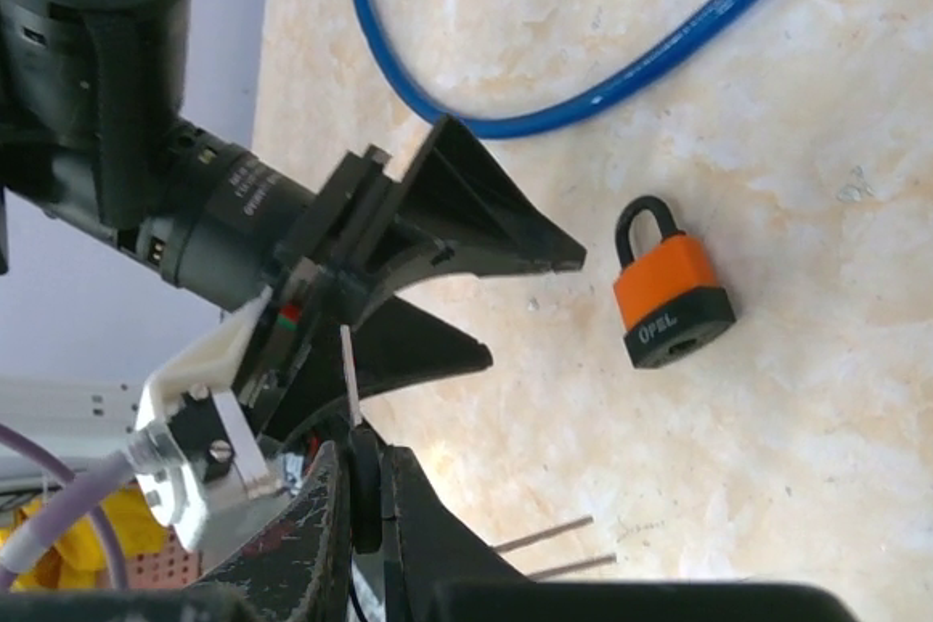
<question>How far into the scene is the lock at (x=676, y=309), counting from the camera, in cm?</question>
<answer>27.7 cm</answer>
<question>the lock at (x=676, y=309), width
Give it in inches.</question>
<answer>1.6 in</answer>
